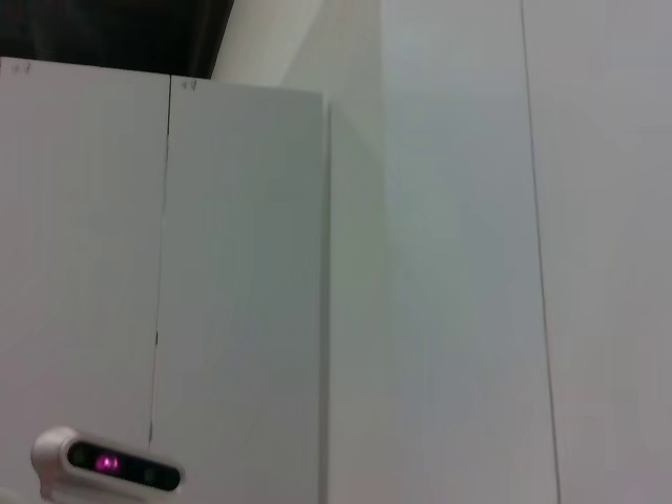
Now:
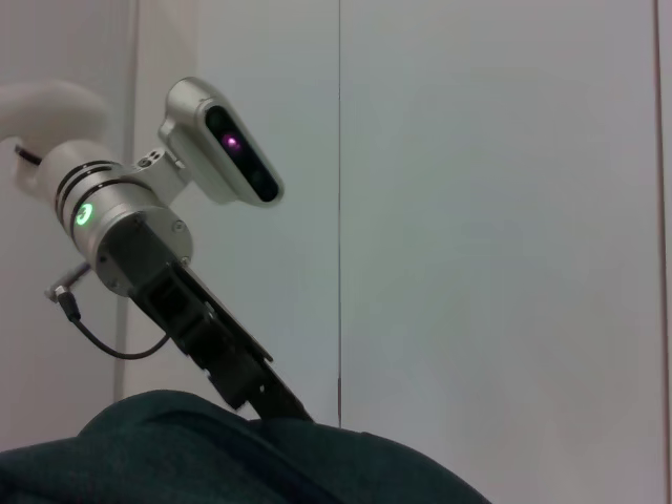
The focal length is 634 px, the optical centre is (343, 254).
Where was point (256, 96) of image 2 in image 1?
[451, 206]
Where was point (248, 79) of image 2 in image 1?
[442, 189]
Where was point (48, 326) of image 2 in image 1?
[264, 431]
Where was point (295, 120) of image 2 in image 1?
[494, 231]
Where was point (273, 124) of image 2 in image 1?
[470, 235]
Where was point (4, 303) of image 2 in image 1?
[225, 410]
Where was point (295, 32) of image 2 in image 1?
[489, 139]
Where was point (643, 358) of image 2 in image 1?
out of view
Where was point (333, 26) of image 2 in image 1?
[531, 132]
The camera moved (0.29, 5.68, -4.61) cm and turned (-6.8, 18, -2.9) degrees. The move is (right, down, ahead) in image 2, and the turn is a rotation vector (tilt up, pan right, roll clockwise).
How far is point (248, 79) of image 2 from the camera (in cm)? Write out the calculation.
In image 1: (442, 189)
Lens distortion: small
With the camera's turn undone = (442, 189) rotated by (6.8, -18, 2.9) degrees = (246, 111)
Parallax in y = 111 - 79 = 32 px
Pixels from centre = 111 - 254 = -143 px
Depth = (focal length * move down - pixels from centre * move ahead) / parallax = (634 * 5.68 - (-143) * (-4.61)) / 32 = (3601.12 - 659.23) / 32 = 2941.89 / 32 = 91.9 cm
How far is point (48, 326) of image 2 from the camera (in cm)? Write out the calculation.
In image 1: (264, 431)
Lens distortion: small
With the camera's turn undone = (264, 431) rotated by (6.8, -18, 2.9) degrees = (43, 355)
Parallax in y = 355 - 326 = 29 px
Pixels from centre = 355 - 254 = 101 px
Depth = (focal length * move down - pixels from centre * move ahead) / parallax = (634 * 5.68 - 101 * (-4.61)) / 29 = (3601.12 - (-465.61)) / 29 = 4066.73 / 29 = 140.2 cm
